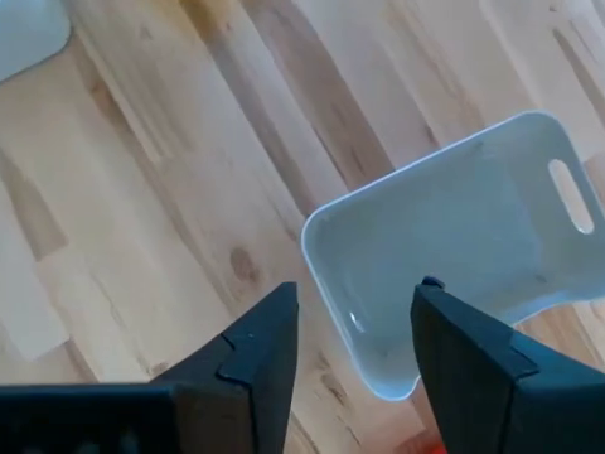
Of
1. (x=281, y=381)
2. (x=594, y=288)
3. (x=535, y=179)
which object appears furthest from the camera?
(x=535, y=179)

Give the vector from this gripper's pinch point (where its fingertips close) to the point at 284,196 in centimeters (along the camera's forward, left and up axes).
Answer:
(23.9, 3.0, 4.5)

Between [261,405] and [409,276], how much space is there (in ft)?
0.983

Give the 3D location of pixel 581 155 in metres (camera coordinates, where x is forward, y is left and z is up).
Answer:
(0.348, -0.246, 0.063)

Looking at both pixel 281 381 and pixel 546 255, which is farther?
pixel 546 255

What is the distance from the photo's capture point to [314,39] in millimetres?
348

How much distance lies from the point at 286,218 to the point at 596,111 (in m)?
0.289

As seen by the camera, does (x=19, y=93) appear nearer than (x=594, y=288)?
No

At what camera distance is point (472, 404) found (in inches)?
2.81

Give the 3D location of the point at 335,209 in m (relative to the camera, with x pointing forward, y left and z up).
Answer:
(0.346, -0.029, 0.014)

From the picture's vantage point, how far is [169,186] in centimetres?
34.7

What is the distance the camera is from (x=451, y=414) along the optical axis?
0.080 m

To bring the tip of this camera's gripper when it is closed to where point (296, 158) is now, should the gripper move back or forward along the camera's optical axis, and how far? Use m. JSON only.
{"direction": "forward", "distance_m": 0.239}

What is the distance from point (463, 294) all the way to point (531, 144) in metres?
0.133

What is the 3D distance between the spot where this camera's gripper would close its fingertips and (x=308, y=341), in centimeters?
25.0

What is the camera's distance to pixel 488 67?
13.71 inches

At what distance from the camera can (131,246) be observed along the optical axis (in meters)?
0.347

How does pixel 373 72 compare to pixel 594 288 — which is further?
pixel 373 72

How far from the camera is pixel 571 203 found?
34.5 cm

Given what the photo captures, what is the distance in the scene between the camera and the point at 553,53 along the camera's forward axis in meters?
0.348

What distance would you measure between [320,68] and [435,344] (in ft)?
1.008

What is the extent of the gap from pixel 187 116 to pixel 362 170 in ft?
0.508

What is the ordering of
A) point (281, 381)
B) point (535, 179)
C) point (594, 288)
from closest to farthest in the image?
point (281, 381) < point (594, 288) < point (535, 179)

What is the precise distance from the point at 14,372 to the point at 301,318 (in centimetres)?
24.4

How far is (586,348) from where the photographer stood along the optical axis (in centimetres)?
34.7

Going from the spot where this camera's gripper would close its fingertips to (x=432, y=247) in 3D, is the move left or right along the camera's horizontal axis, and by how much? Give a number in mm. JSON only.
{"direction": "right", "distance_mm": 97}

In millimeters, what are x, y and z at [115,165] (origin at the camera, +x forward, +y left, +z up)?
(347, 157, 51)
